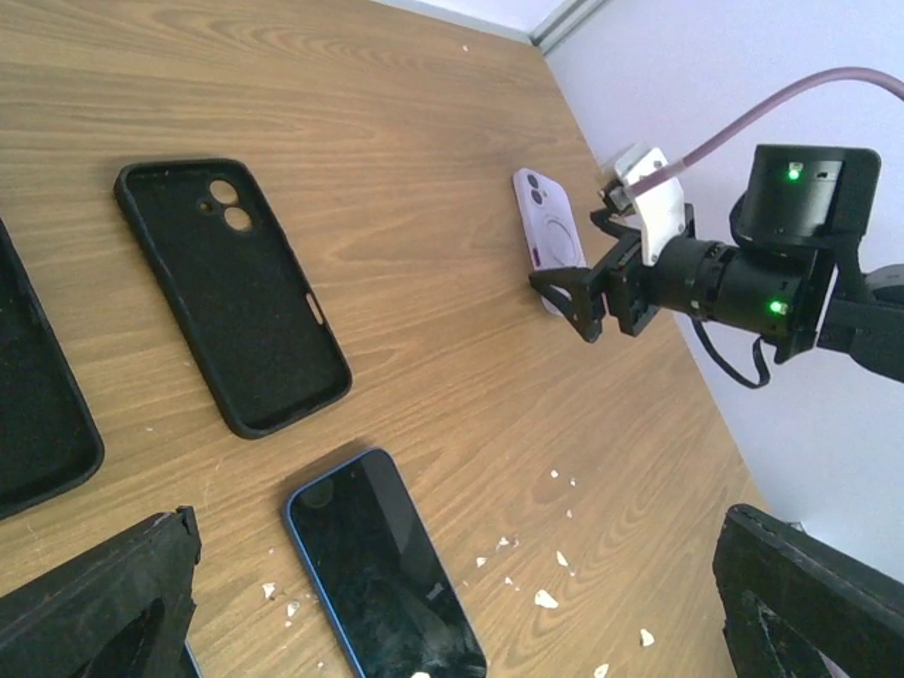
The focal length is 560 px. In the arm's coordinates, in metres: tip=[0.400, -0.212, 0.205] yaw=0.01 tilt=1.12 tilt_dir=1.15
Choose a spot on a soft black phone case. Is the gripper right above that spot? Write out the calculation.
Soft black phone case: pixel (236, 290)
Spot straight below the gripper: (146, 608)
Gap right in the picture ≈ 0.006 m
Gap up in the picture ≈ 0.154 m
Picture right, in the arm's axes = (cos(yaw), sin(yaw)) = (cos(0.01), sin(0.01)) = (1.000, 0.010)
Picture up, in the arm's axes = (-sin(yaw), cos(yaw)) = (-0.010, 1.000)
Move = gap right * picture right + gap up * picture up = 0.006 * (1.000, 0.010) + 0.154 * (-0.010, 1.000) = (0.004, 0.154) m
New position = tip + move = (0.400, -0.212) + (0.004, 0.154) = (0.404, -0.058) m
Length of the move = sqrt(0.004^2 + 0.154^2) = 0.154 m
Lined up (within 0.02 m)? 0.154 >= 0.02, so no
